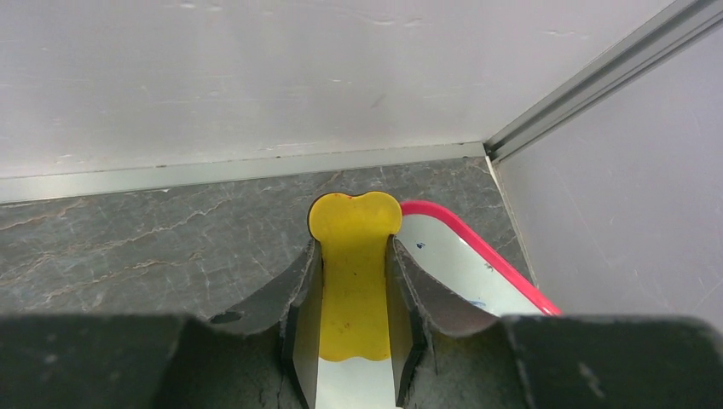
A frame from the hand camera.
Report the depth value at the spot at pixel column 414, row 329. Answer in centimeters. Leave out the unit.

6.8

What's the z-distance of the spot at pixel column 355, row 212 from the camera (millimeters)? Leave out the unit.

146

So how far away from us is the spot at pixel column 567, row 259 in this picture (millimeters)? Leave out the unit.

437

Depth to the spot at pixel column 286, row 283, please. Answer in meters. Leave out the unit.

0.097

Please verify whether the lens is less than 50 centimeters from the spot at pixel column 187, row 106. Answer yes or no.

yes

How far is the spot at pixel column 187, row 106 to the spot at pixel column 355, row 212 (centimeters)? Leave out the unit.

19.2

